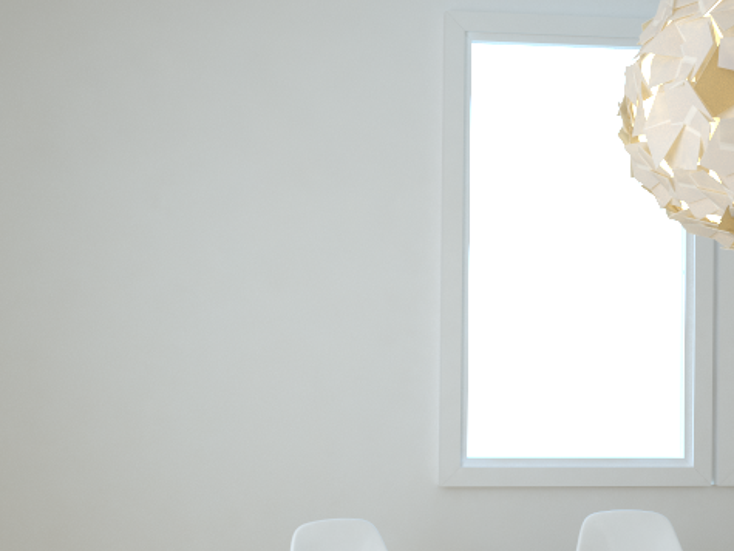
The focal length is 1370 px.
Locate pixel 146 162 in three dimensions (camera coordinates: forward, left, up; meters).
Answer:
(4.46, 0.72, 0.37)

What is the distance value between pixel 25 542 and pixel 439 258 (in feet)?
5.35

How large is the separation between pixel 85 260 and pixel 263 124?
0.73m

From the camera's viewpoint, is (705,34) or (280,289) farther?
(280,289)

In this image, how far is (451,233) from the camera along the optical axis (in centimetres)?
452

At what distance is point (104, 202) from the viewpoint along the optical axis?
4.44 metres

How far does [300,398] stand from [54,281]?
880 millimetres

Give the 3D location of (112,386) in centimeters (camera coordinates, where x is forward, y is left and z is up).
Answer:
(442, 82, -36)

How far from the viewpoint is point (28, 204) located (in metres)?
4.41

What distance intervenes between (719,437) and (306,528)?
1670mm

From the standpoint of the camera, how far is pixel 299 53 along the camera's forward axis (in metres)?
4.54

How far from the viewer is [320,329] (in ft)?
14.8

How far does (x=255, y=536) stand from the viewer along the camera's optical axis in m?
4.46

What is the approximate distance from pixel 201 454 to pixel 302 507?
37cm

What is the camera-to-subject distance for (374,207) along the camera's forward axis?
4.55 metres

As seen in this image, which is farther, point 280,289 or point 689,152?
point 280,289

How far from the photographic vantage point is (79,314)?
4.42m

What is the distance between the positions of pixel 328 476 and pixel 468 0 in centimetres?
166

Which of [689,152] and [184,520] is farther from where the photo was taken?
[184,520]

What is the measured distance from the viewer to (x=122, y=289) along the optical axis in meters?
4.44

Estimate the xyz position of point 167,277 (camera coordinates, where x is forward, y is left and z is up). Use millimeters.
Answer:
(4457, 649, -6)
